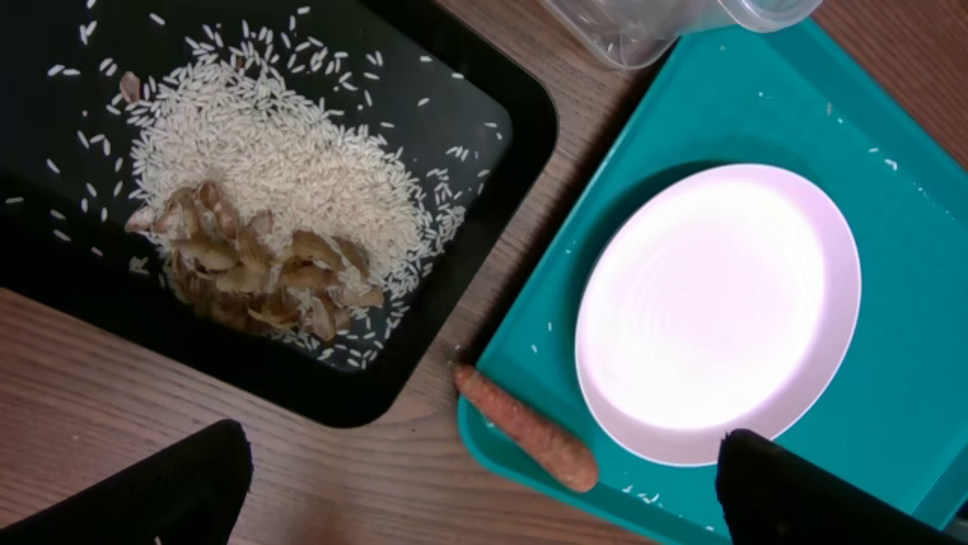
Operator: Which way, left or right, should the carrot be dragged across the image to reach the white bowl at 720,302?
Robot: right
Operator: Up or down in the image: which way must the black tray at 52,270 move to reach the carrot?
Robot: down
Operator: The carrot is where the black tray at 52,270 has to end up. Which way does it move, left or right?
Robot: right
